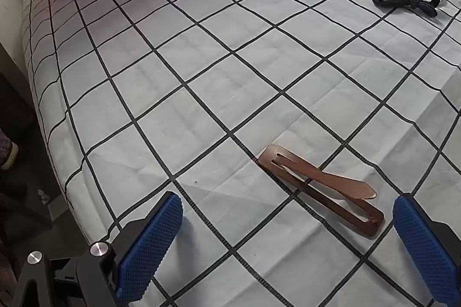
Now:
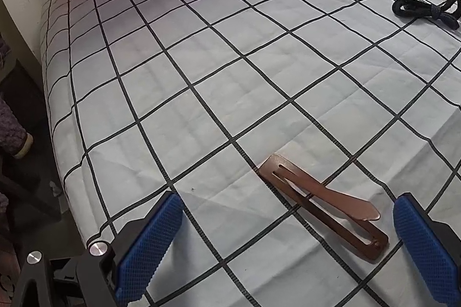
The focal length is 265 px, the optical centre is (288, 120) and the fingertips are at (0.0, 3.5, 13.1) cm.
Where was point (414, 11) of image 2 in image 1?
[393, 1]
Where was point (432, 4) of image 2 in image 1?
out of view
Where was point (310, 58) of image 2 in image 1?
[297, 51]
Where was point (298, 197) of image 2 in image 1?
[297, 182]
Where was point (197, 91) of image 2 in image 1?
[191, 88]
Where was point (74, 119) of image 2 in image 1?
[69, 124]
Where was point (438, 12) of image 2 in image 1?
[417, 1]
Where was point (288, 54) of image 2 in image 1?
[276, 48]
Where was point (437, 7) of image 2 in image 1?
out of view
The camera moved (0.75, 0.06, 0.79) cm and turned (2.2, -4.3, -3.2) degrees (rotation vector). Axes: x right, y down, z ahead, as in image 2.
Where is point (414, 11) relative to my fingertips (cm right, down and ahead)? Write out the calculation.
Match in image 1: (393, 1)
Lens distortion: too large to triangulate
Estimated depth ≈ 19.7 cm
Right of the camera ≈ 10.9 cm
Down from the camera ≈ -9.4 cm
Offset = (right, down, depth) − fingertips = (10.9, -9.4, 19.7) − (0.0, 3.5, 13.1) = (10.9, -12.9, 6.6) cm
If I closed now, would that point be between the fingertips? no
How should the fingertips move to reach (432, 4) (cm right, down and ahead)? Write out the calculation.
Match in image 1: out of view, so can't triangulate
Estimated depth ≈ 19.5 cm
Right of the camera ≈ 12.9 cm
Down from the camera ≈ -10.3 cm
Offset = (right, down, depth) − fingertips = (12.9, -10.3, 19.5) − (0.0, 3.5, 13.1) = (12.9, -13.8, 6.4) cm
If I closed now, would that point be between the fingertips? no
